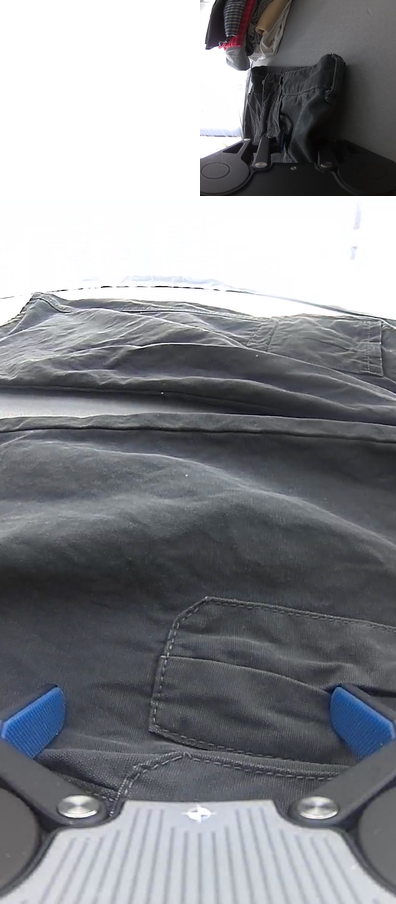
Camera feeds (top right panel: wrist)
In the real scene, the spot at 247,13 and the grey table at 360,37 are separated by 25.5 centimeters, point to point.
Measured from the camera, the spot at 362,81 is 9.2 centimeters away.
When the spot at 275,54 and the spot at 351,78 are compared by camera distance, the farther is the spot at 275,54.
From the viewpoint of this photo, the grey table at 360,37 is 9.2 centimeters away.
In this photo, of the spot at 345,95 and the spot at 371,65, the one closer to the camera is the spot at 371,65.
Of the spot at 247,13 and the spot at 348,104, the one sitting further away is the spot at 247,13.
